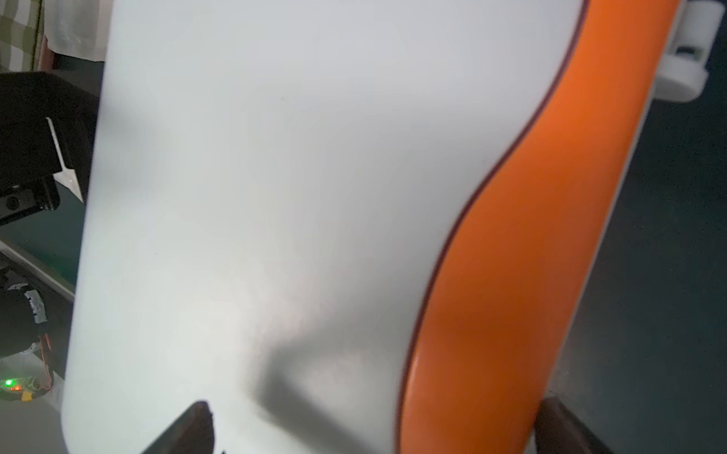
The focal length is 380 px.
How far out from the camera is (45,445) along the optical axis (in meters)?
0.440

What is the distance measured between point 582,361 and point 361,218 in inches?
7.60

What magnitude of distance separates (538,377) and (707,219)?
173mm

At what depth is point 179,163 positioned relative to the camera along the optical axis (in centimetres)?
11.0

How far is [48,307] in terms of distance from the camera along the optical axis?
1.307 feet

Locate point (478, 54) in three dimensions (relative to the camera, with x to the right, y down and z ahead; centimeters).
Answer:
(2.2, -3.1, 7.2)

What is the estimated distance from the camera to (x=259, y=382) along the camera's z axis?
0.358 feet

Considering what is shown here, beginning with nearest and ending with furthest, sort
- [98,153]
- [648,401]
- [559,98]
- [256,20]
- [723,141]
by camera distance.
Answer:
[559,98] → [256,20] → [98,153] → [723,141] → [648,401]

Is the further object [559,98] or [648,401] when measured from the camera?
[648,401]

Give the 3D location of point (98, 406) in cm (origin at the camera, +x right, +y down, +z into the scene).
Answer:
(-9.5, 6.0, 14.0)

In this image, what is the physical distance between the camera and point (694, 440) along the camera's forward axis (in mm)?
200

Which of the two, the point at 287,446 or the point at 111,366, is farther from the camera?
the point at 111,366

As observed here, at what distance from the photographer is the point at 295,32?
0.088 metres

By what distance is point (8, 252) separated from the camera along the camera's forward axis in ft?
1.436

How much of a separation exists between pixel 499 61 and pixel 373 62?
0.026 m

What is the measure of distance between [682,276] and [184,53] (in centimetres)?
24.2

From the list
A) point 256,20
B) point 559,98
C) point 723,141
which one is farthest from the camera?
point 723,141

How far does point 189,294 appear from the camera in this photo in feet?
0.380

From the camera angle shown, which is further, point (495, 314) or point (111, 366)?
point (111, 366)

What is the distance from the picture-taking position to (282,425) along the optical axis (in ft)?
0.353

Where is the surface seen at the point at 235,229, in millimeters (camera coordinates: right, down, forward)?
(-35, 0, 105)

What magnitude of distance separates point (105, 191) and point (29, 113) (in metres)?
0.094

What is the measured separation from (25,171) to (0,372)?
0.384 meters
